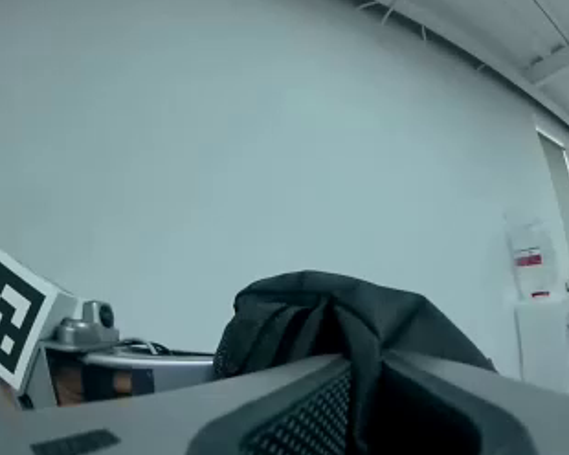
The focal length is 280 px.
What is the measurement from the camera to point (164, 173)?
855 millimetres

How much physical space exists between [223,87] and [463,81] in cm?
169.0

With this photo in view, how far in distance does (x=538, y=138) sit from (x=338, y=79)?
2.351 m

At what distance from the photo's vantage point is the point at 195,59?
95.4 cm

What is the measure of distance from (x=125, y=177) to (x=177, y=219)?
19.7 cm

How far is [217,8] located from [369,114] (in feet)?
2.701

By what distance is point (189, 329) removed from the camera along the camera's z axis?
79.3 centimetres

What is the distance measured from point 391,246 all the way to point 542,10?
7.159 feet

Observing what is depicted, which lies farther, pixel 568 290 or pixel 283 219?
pixel 568 290

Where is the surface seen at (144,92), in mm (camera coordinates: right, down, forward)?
(-487, -427, 877)

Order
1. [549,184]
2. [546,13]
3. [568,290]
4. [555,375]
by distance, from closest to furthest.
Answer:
[555,375] < [546,13] < [568,290] < [549,184]

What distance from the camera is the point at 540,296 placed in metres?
1.089

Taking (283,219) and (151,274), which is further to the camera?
(283,219)

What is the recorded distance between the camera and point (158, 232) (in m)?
0.820

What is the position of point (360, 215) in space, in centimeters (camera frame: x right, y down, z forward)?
(28.8, -4.4, 104.0)

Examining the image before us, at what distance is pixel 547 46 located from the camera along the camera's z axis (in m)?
1.388

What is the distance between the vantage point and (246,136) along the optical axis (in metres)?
0.963

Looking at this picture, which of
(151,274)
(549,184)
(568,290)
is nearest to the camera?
(151,274)

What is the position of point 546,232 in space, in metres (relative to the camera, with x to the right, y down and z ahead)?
(1.435, 0.053, 1.100)

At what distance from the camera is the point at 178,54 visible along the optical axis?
0.939 meters

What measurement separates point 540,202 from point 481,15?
1.589 metres

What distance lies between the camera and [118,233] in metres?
0.780

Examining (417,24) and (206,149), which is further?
(417,24)
